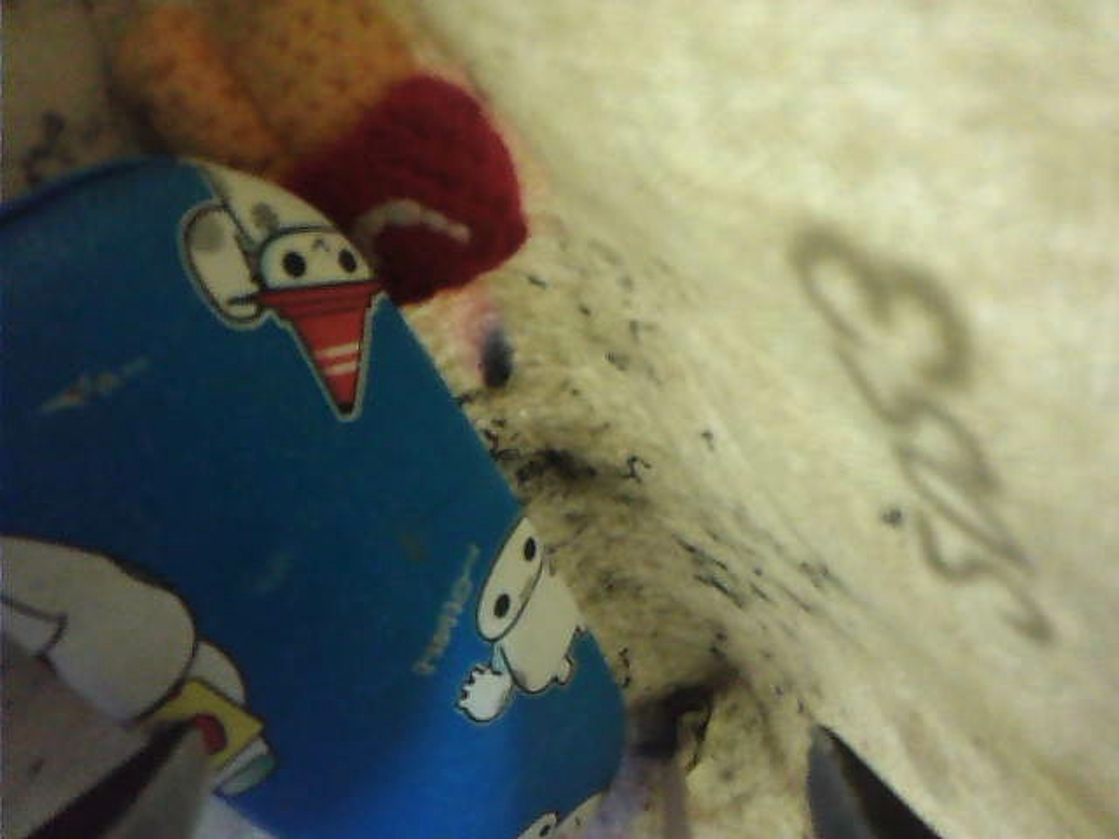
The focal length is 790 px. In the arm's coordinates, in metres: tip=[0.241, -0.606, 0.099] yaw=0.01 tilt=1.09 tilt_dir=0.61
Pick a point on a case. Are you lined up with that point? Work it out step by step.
Case: pixel (263, 558)
Spot straight below the gripper: (362, 701)
Gap right in the picture ≈ -0.015 m
Gap up in the picture ≈ 0.021 m
Picture right, in the arm's axes = (cos(yaw), sin(yaw)) = (cos(0.01), sin(0.01)) = (1.000, 0.010)
Picture up, in the arm's axes = (-sin(yaw), cos(yaw)) = (-0.010, 1.000)
Move = gap right × picture right + gap up × picture up = -0.015 × (1.000, 0.010) + 0.021 × (-0.010, 1.000) = (-0.015, 0.021) m
New position = tip + move = (0.241, -0.606) + (-0.015, 0.021) = (0.226, -0.585) m
Distance to move = √((-0.015)² + 0.021²) = 0.026 m
Lined up (within 0.02 m)? 0.026 ≥ 0.02, so no
